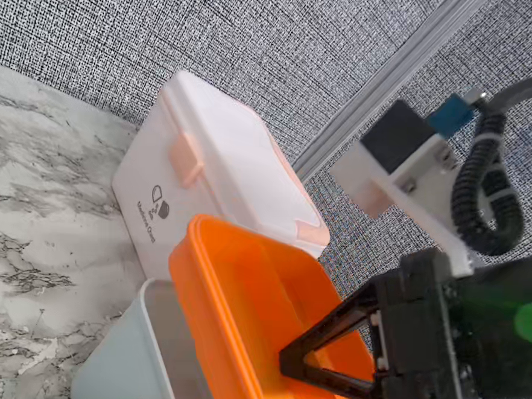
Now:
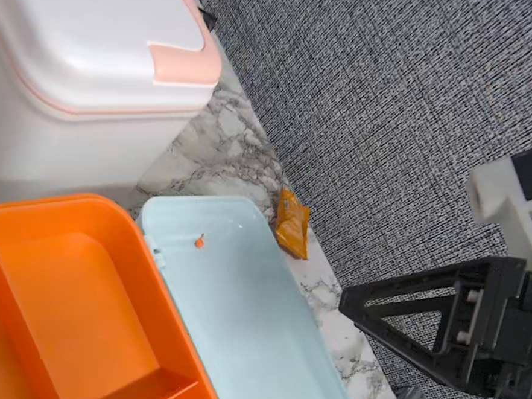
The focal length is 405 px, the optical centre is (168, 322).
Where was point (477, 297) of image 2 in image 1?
moved
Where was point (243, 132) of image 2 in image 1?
hidden
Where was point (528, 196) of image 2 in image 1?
moved
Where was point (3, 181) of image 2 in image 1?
hidden
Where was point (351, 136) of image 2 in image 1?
hidden
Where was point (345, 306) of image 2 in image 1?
moved
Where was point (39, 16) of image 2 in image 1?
[246, 198]
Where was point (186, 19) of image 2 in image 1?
[310, 209]
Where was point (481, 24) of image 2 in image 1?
hidden
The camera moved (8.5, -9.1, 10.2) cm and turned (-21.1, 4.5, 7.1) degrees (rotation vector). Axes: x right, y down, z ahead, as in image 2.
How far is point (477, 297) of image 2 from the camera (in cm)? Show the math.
In image 1: it moved, so can't triangulate
Depth by eye ≈ 21.2 cm
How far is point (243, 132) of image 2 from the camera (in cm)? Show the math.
In image 1: hidden, so can't triangulate
Depth by eye ≈ 57.4 cm
